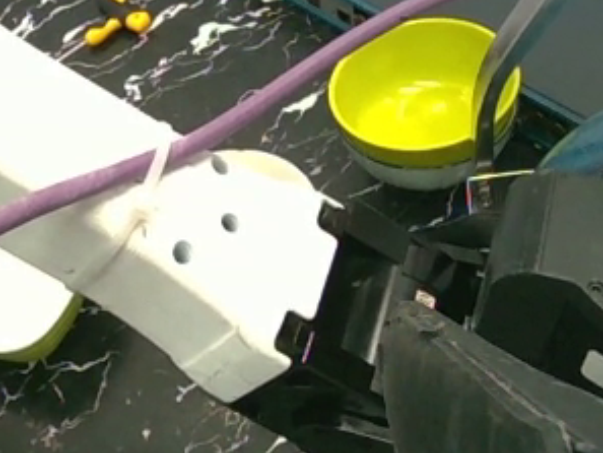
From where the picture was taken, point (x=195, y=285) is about 27 centimeters away.
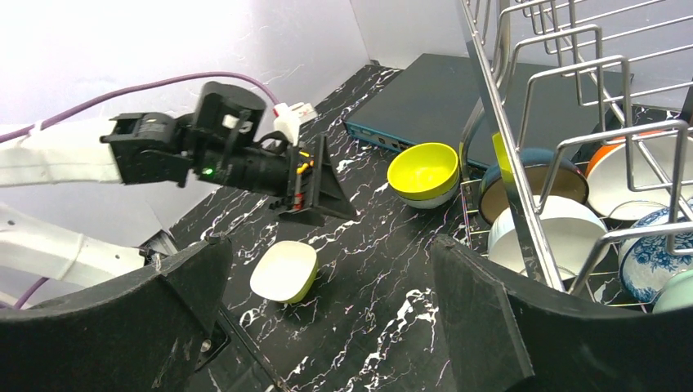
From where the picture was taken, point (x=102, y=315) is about 7 centimeters away.
